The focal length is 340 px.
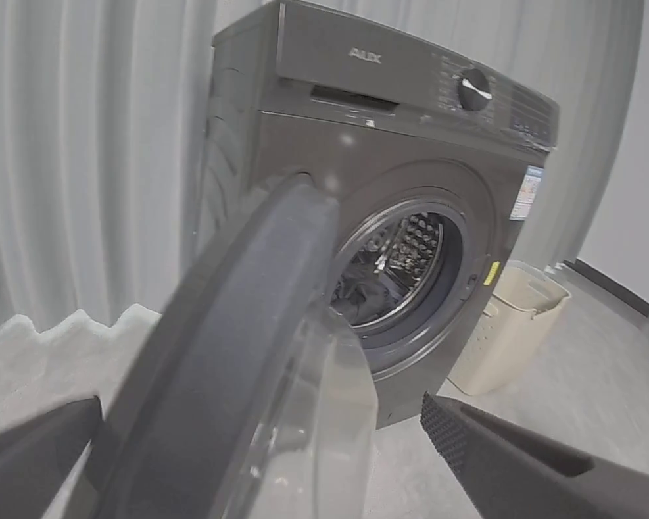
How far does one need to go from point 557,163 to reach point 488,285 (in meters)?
1.408

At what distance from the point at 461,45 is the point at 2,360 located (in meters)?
1.750

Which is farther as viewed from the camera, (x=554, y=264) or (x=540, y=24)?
(x=554, y=264)

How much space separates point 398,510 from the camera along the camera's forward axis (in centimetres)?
68.2

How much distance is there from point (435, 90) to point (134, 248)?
32.66 inches

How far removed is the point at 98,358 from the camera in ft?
2.631

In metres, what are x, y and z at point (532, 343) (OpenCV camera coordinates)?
(0.689, 0.278, 1.064)

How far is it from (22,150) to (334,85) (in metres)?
0.747

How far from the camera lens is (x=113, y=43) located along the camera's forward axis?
0.576m

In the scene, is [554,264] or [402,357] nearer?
[402,357]

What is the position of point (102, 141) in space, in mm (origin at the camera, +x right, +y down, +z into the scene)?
(-515, -276, 666)

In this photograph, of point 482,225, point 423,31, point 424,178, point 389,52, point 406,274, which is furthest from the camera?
point 423,31

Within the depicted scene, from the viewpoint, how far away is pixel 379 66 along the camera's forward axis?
1.201 ft

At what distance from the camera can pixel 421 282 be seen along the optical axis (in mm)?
749

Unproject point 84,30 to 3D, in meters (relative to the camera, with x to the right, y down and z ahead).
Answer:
(-0.506, -0.503, 0.528)

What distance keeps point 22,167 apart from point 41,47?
0.954 feet

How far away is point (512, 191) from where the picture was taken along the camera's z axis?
0.609 meters

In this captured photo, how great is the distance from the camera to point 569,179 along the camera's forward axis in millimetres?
1798

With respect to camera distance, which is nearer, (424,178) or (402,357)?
(424,178)

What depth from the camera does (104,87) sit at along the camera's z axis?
1.994ft

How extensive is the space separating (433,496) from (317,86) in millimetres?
879

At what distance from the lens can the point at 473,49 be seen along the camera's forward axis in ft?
3.512

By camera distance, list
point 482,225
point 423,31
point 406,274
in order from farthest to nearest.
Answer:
1. point 423,31
2. point 406,274
3. point 482,225
